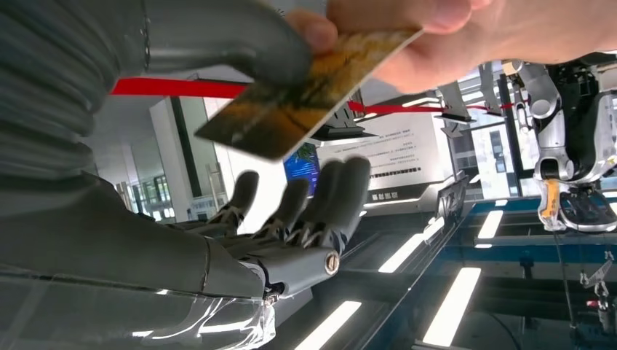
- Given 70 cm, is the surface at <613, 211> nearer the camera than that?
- no
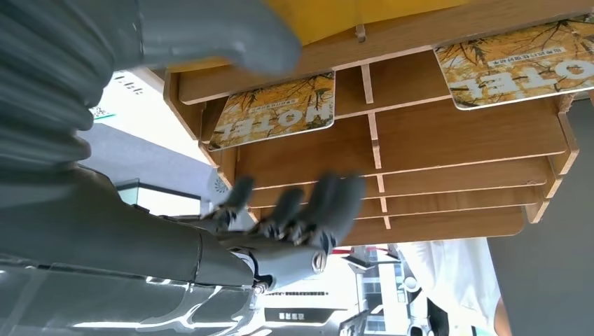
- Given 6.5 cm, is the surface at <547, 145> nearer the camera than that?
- no
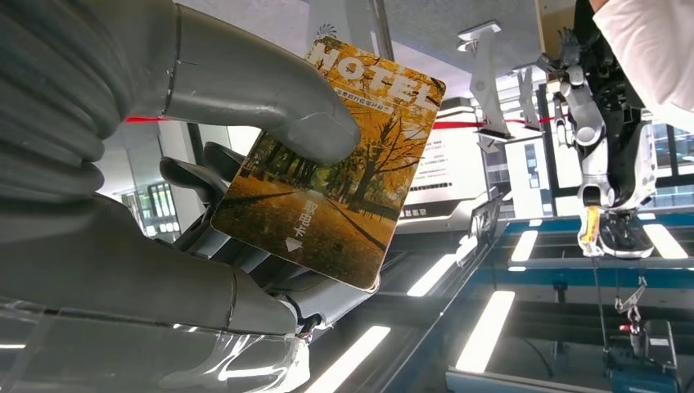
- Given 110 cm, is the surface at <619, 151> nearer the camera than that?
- no
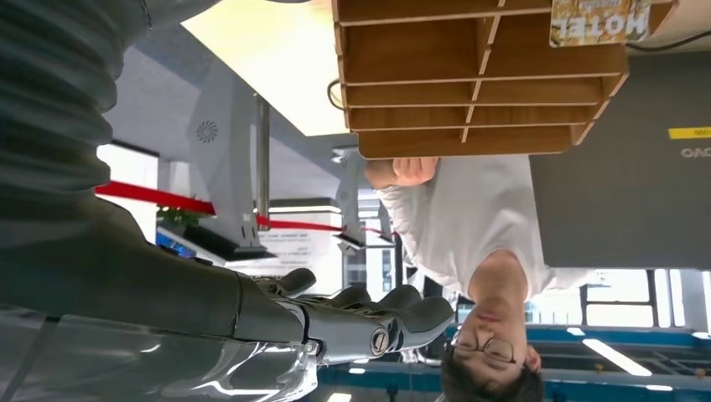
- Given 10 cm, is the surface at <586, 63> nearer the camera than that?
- no
